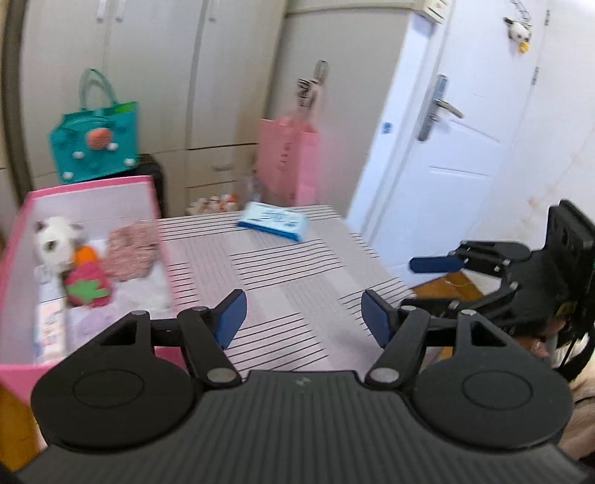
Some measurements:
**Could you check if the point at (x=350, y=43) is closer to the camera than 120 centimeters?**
yes

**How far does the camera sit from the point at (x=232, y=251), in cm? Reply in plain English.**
From where the picture was taken, the point at (x=232, y=251) is about 44.8 centimeters away.

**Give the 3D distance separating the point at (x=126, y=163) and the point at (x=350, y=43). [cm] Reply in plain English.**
From the point at (x=126, y=163) to the point at (x=350, y=43) it is 81.9 centimeters.

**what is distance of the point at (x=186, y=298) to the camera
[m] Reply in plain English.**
Along the camera's viewing axis, the point at (x=186, y=298) is 0.349 meters out.

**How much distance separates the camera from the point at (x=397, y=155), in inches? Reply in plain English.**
From the viewpoint of this photo, the point at (x=397, y=155) is 30.9 inches away.

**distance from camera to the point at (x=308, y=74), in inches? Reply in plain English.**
The point at (x=308, y=74) appears at a camera distance of 36.3 inches.

